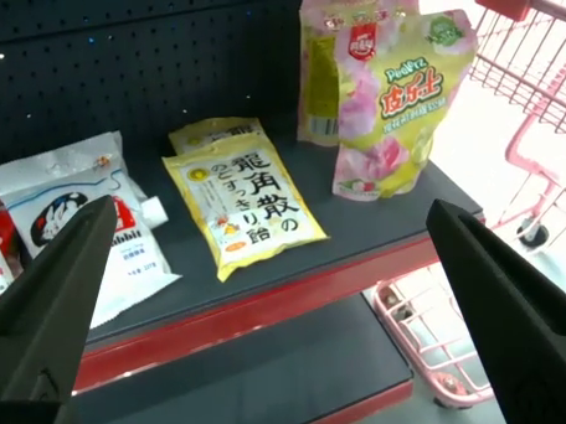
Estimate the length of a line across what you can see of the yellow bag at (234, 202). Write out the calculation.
Actual span ~ 12.7 cm
Endpoints: (195, 221), (290, 177)
Span in the image = sqrt((290 - 195)**2 + (221 - 177)**2) = 105 px
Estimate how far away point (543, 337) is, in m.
0.078
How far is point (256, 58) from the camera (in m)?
0.546
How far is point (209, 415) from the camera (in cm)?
70.0
